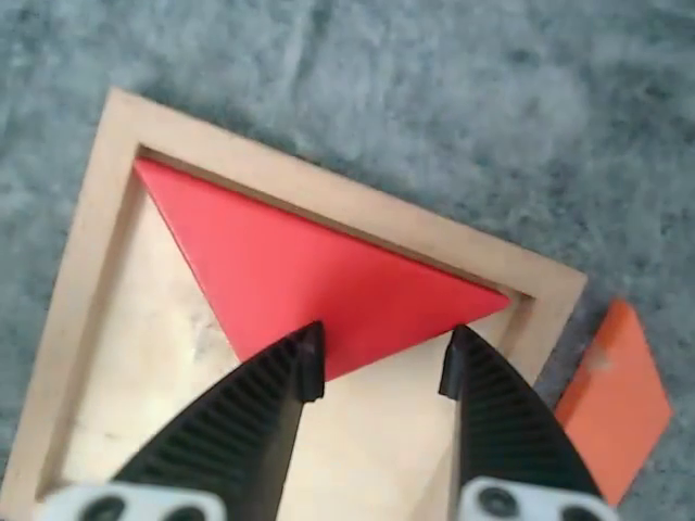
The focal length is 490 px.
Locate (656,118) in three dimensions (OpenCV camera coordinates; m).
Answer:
(0.076, -0.033, 0.120)

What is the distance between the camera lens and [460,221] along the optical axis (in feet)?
0.418

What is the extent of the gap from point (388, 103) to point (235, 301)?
0.206 feet

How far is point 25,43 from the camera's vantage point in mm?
121

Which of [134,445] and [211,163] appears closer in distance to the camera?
[211,163]

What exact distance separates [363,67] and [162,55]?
4.9cm

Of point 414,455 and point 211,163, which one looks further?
point 414,455

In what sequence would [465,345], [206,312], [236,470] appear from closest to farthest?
[236,470], [465,345], [206,312]

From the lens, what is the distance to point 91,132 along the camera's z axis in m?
0.125

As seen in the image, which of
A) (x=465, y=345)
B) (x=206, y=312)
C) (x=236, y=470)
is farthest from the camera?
(x=206, y=312)

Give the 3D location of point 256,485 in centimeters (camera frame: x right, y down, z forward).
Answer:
(-1.4, 3.8, 8.1)

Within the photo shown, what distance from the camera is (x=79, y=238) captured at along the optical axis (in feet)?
0.413

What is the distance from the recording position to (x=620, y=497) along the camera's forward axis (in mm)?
140

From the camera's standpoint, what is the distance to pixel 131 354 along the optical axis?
13.9cm

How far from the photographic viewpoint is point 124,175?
12.1 centimetres

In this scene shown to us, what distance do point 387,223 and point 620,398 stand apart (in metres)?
0.079

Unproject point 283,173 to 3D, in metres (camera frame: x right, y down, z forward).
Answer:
(-0.014, -0.020, 0.121)

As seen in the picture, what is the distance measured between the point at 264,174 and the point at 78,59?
54 millimetres

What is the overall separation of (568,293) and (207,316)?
3.74 inches

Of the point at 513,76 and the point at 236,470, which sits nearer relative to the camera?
the point at 236,470

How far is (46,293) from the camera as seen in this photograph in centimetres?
13.7

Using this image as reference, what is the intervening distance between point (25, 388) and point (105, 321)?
35 mm

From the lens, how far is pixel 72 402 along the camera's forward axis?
140mm
